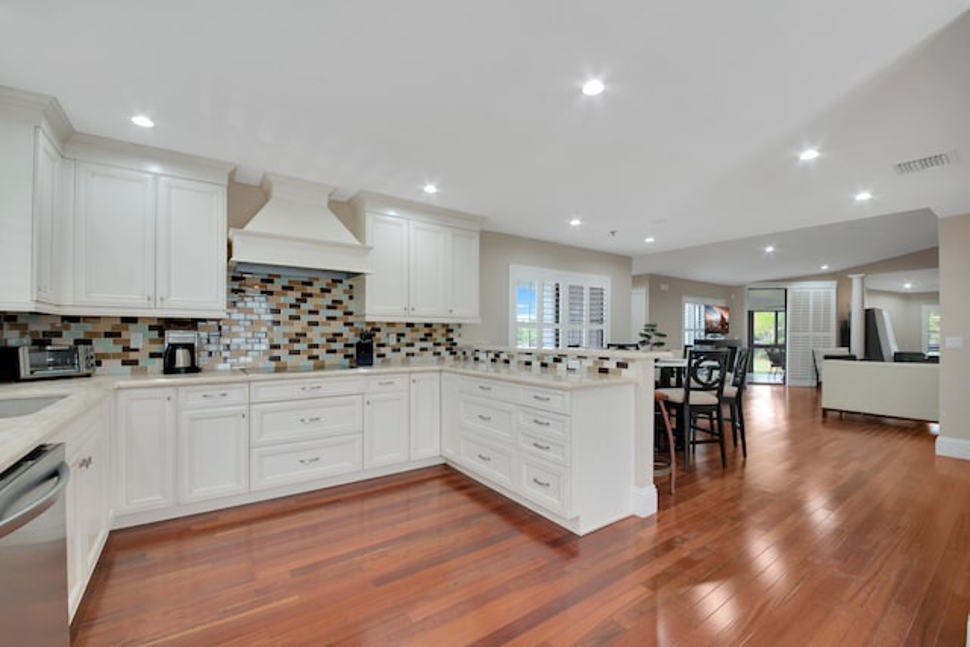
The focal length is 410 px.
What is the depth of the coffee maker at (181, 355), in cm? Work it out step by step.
Edges: (181, 330), (181, 374)
Physical span ~ 30.6 cm
Span in pixels = 374 - 330 = 44 px
Distance from the camera = focal length * physical span / span in pixels = 410 * 30.6 / 44 = 285.1 cm
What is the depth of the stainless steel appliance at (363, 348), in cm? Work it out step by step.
Edges: (365, 330), (363, 367)
Physical span ~ 31.7 cm
Span in pixels = sqrt((365 - 363)**2 + (367 - 330)**2) = 37 px
Distance from the camera = focal length * physical span / span in pixels = 410 * 31.7 / 37 = 351.3 cm
